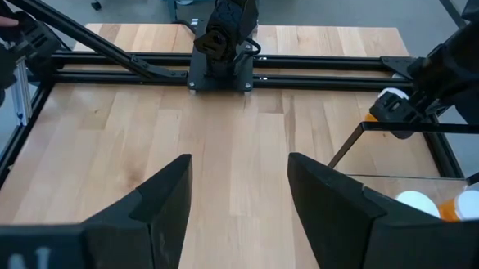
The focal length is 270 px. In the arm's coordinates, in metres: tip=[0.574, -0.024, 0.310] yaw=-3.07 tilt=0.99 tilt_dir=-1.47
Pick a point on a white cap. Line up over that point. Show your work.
White cap: pixel (411, 198)
Going straight down, the gripper lands at: (235, 265)
Error right in the picture ≈ 0.198 m
Error up in the picture ≈ 0.050 m
Picture right, in the arm's axes = (cos(yaw), sin(yaw)) = (cos(-3.07), sin(-3.07)) = (-0.997, -0.072)
Picture up, in the arm's axes = (-sin(yaw), cos(yaw)) = (0.072, -0.997)
Move = error right × picture right + error up × picture up = 0.198 × (-0.997, -0.072) + 0.050 × (0.072, -0.997) = (-0.194, -0.064) m
New position = tip + move = (0.574, -0.024) + (-0.194, -0.064) = (0.380, -0.088) m
Distance to move = √((-0.194)² + (-0.064)²) = 0.204 m
Lined up before moving (within 0.02 m)? 0.204 ≥ 0.02, so no
